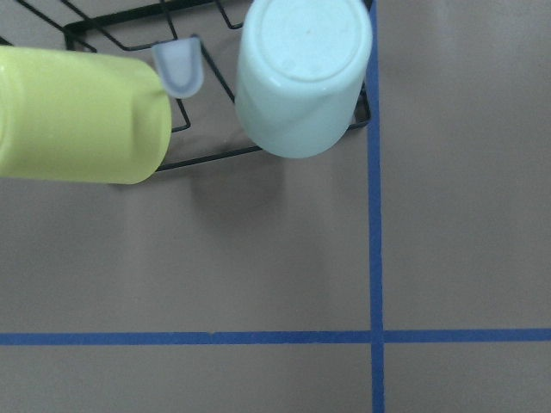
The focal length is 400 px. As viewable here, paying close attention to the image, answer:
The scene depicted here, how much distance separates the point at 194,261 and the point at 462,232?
0.721 feet

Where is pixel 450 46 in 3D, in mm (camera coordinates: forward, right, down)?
(325, 143, -132)

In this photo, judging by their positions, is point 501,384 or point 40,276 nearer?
point 501,384

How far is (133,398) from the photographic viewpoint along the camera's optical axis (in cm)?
33.1

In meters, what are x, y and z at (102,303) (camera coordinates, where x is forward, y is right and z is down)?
(0.334, -0.144, 0.080)

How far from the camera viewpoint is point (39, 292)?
337 millimetres

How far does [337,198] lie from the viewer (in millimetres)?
327

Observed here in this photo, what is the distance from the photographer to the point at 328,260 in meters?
0.326

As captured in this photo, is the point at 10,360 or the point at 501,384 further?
the point at 10,360

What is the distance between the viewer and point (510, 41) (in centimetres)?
32.3

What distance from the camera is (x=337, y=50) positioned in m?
0.172

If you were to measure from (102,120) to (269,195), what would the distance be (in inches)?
6.20

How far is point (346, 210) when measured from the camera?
32.6 centimetres

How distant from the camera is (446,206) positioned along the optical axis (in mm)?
322

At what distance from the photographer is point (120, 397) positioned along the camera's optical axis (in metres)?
0.332

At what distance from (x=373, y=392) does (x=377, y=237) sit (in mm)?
125

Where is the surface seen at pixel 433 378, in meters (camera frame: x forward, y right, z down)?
(0.320, 0.127, 0.136)

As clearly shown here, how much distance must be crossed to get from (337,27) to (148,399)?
31.4 cm

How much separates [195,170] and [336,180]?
0.117m

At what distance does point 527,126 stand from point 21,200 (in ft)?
1.392
